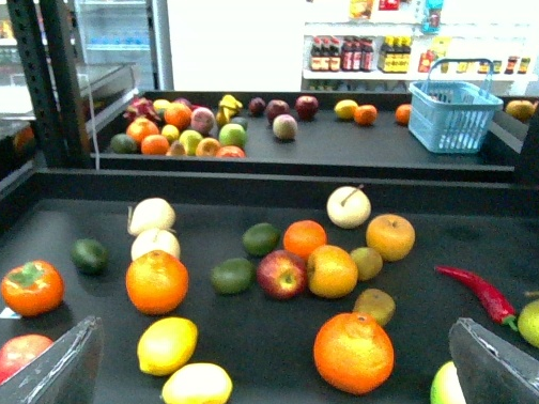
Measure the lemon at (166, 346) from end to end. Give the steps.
Actual span ~ 8.2 cm
Opposite edges: (137, 346), (195, 346)
Apparent span = 195 - 137 = 58 px
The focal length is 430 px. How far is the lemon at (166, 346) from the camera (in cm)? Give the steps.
Depth = focal length * actual span / apparent span = 430 * 8.2 / 58 = 60.8 cm
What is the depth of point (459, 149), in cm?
138.7
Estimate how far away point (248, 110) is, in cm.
179.4
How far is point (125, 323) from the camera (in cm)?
70.1
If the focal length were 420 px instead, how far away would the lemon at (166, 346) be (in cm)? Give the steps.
Depth = focal length * actual span / apparent span = 420 * 8.2 / 58 = 59.4 cm
